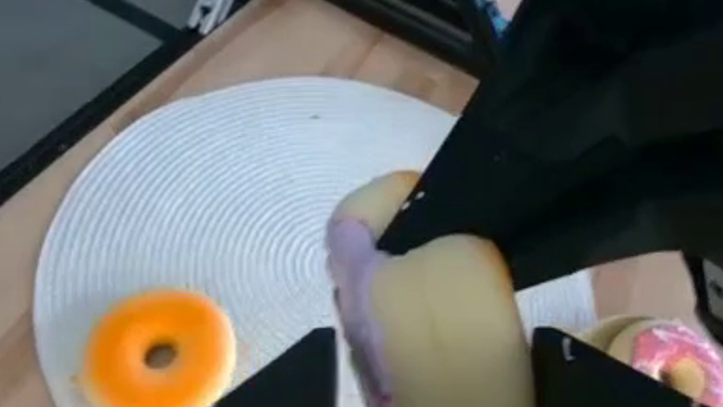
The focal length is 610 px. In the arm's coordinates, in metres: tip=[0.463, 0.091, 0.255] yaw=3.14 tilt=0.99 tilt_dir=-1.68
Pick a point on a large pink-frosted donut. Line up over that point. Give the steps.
Large pink-frosted donut: at (432, 374)
Going straight down, the gripper lands at: (447, 361)
Gap right in the picture ≈ -0.004 m
Gap up in the picture ≈ -0.005 m
Picture right, in the arm's axes = (cos(yaw), sin(yaw)) = (cos(3.14), sin(3.14)) = (-1.000, 0.002)
Picture up, in the arm's axes = (-sin(yaw), cos(yaw)) = (-0.002, -1.000)
Move = gap right × picture right + gap up × picture up = -0.004 × (-1.000, 0.002) + (-0.005) × (-0.002, -1.000) = (0.004, 0.005) m
Target = tip + move = (0.463, 0.091) + (0.004, 0.005) = (0.467, 0.096) m
Distance to move = √(0.004² + 0.005²) = 0.006 m
Lined up to begin with (within 0.02 m)? 0.006 < 0.02, so yes
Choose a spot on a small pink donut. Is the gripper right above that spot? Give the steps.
Small pink donut: at (671, 358)
Going straight down, the gripper lands at: (447, 361)
Gap right in the picture ≈ 0.213 m
Gap up in the picture ≈ 0.128 m
Picture right, in the arm's axes = (cos(yaw), sin(yaw)) = (cos(3.14), sin(3.14)) = (-1.000, 0.002)
Picture up, in the arm's axes = (-sin(yaw), cos(yaw)) = (-0.002, -1.000)
Move = gap right × picture right + gap up × picture up = 0.213 × (-1.000, 0.002) + 0.128 × (-0.002, -1.000) = (-0.213, -0.128) m
Target = tip + move = (0.463, 0.091) + (-0.213, -0.128) = (0.250, -0.037) m
Distance to move = √((-0.213)² + (-0.128)²) = 0.249 m
Lined up (within 0.02 m)? 0.249 ≥ 0.02, so no
